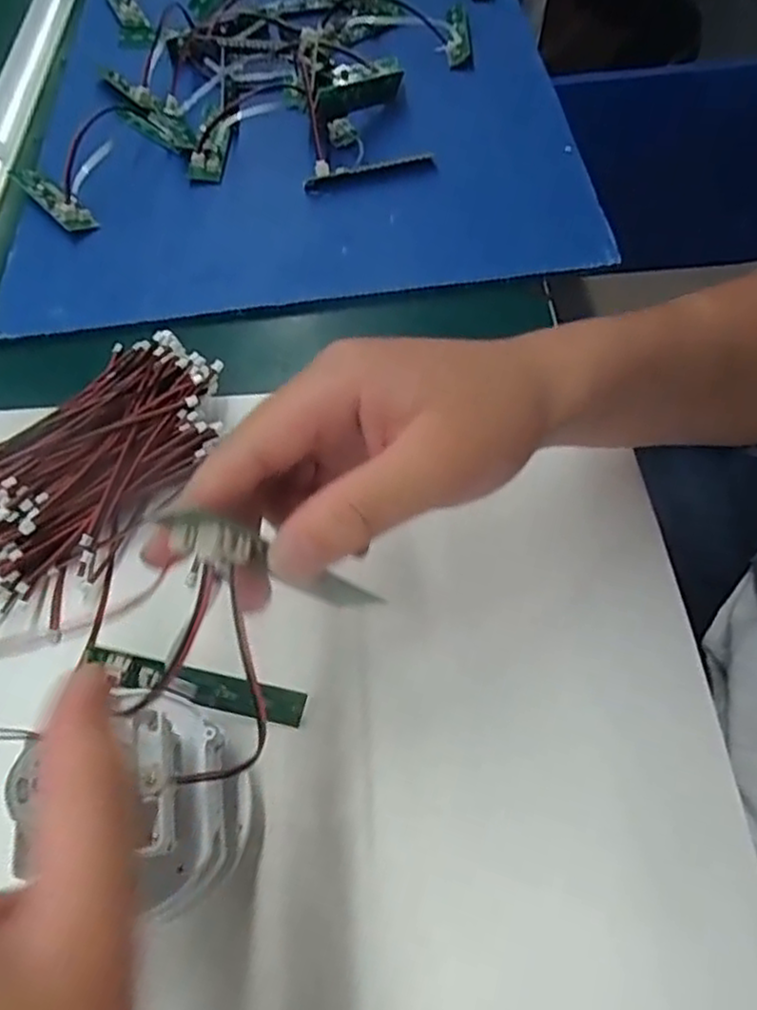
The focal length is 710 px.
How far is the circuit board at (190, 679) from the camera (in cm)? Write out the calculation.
Opposite edges: (89, 660), (305, 709)
Real size ≈ 8.5 cm
Apparent size = √((305 - 89)² + (709 - 660)²) = 221 px
Depth = focal length · real size / apparent size = 710 · 8.5 / 221 = 27.3 cm
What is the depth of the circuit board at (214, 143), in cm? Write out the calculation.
Opposite edges: (217, 114), (200, 183)
Real size ≈ 4.8 cm
Apparent size = √((217 - 200)² + (183 - 114)²) = 71 px
Depth = focal length · real size / apparent size = 710 · 4.8 / 71 = 48.0 cm
